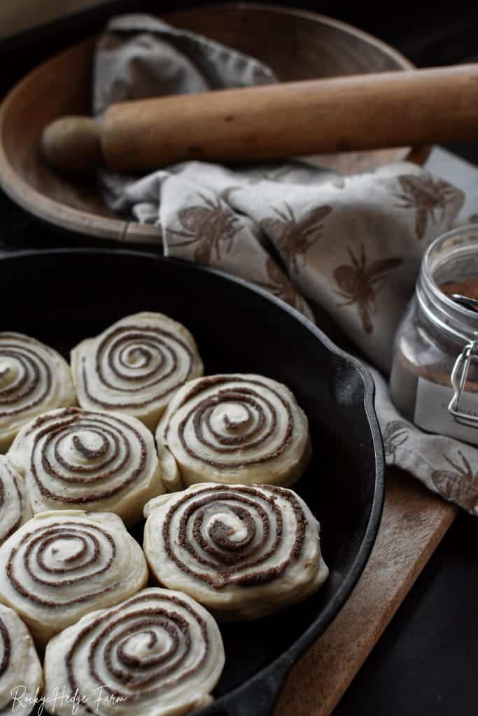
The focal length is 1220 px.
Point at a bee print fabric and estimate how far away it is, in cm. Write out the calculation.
Pixel: (274, 201)
Edge pixels: (96, 66), (406, 298)
Size in pixels = √((406 − 96)² + (298 − 66)²) = 387 px
Real size ≈ 22.1 cm
Distance = focal length × real size ÷ size in pixels = 1220 × 22.1 ÷ 387 = 69.7 cm
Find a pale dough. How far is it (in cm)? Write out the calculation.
Pixel: (235, 547)
Edge pixels: (145, 532), (325, 565)
Size in pixels = √((325 − 145)² + (565 − 532)²) = 183 px
Real size ≈ 8.6 cm
Distance = focal length × real size ÷ size in pixels = 1220 × 8.6 ÷ 183 = 57.3 cm
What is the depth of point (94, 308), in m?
0.700
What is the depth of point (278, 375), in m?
0.665
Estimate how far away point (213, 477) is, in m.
0.613
